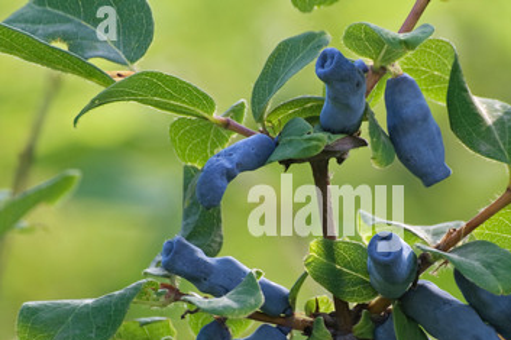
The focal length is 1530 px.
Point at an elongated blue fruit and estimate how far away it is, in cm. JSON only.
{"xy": [219, 274], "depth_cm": 29.4}
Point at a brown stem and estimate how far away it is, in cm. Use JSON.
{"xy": [345, 310], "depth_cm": 30.4}
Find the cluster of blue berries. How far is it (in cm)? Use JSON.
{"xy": [448, 324], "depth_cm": 29.1}
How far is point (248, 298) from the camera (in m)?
0.282
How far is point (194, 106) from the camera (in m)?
0.316
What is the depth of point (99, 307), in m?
0.292
